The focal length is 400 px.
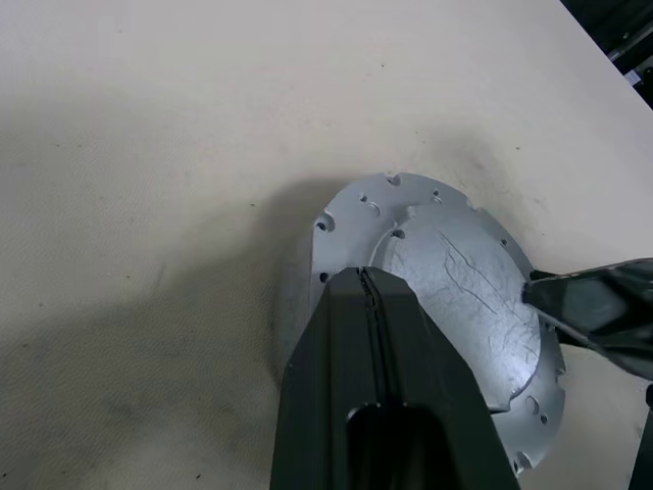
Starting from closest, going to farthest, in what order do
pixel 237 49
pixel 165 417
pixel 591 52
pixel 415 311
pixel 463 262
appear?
pixel 415 311
pixel 165 417
pixel 463 262
pixel 237 49
pixel 591 52

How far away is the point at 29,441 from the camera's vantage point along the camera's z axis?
0.086 meters

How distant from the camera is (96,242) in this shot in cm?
10.9

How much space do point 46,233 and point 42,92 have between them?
0.152 feet

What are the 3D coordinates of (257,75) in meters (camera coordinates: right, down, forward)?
(-0.028, -0.072, 0.164)

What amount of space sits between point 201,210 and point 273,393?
0.198 ft

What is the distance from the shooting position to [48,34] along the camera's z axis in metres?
0.126

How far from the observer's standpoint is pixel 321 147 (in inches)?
6.50

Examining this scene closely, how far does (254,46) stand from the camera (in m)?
0.170

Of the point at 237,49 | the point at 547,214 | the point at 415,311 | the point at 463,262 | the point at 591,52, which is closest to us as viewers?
the point at 415,311

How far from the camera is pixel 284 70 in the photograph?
17.4 cm

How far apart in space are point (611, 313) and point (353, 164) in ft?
0.349

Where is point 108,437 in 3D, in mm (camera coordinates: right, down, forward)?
(-51, 44, 93)

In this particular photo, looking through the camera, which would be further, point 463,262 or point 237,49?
point 237,49

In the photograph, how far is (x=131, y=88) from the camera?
0.133 m

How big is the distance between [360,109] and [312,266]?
0.369 ft

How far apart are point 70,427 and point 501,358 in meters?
0.113

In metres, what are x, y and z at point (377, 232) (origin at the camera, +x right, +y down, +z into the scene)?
(0.015, -0.005, 0.117)

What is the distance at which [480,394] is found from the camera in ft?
0.202

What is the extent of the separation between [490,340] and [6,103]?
155 mm

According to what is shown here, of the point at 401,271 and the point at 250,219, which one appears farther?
the point at 250,219

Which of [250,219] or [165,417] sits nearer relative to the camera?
[165,417]

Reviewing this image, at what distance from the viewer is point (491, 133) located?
9.58 inches
